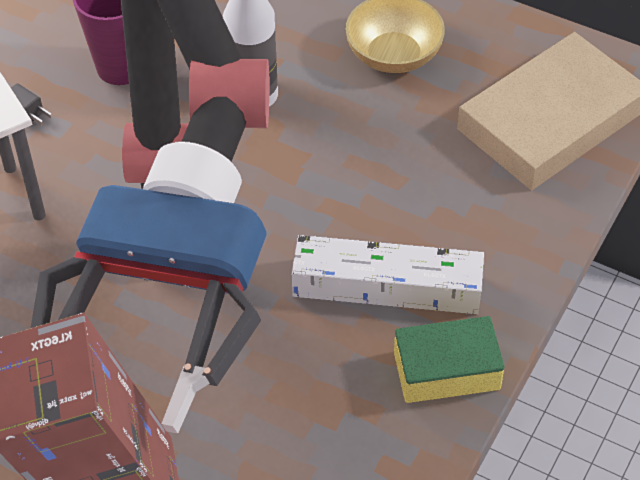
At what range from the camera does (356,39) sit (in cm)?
160.8

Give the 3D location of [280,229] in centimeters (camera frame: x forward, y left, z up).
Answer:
(146.9, 3.9, 1.0)

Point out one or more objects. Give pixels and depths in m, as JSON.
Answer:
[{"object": "bowl", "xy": [395, 34], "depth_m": 1.628}, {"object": "cup", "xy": [104, 38], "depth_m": 1.525}]

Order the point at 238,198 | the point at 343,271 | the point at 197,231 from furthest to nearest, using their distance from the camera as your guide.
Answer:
the point at 238,198 > the point at 343,271 > the point at 197,231

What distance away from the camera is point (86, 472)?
3.258ft

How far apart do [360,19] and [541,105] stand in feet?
0.754

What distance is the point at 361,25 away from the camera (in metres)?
1.617

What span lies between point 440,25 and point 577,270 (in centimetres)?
32.6

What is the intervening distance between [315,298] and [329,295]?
1.5 centimetres

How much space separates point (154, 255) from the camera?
108.2 cm

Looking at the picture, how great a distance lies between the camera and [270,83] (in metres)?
1.545

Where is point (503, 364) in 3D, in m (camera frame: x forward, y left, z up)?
(1.326, -0.163, -0.111)

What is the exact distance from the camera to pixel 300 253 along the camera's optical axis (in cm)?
140.3

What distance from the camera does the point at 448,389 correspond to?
133.7 centimetres

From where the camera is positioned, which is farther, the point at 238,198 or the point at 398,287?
the point at 238,198

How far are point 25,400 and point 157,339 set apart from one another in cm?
44.7

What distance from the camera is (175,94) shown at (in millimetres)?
1296

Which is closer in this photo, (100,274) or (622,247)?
(100,274)
